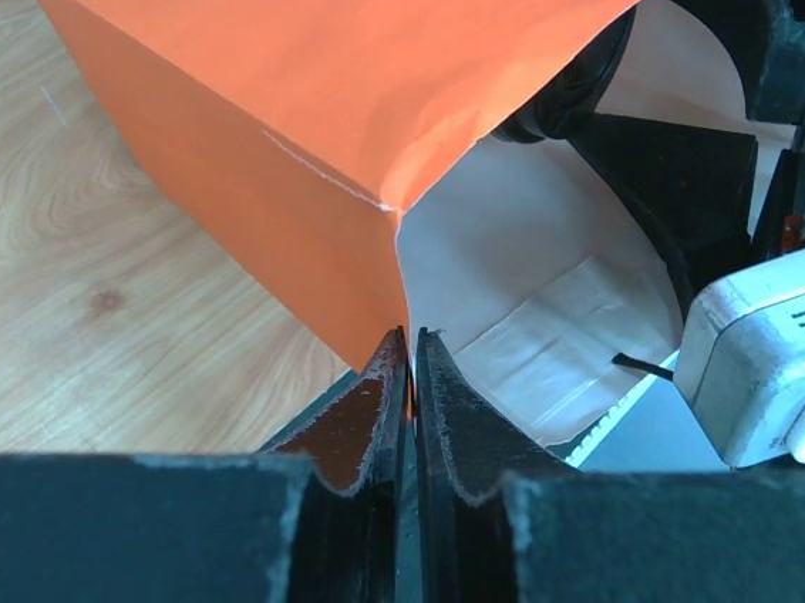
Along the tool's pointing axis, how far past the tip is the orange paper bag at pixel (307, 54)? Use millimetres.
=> 51 mm
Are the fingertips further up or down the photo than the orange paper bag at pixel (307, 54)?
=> down
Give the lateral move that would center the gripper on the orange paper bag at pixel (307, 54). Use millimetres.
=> 25 mm left
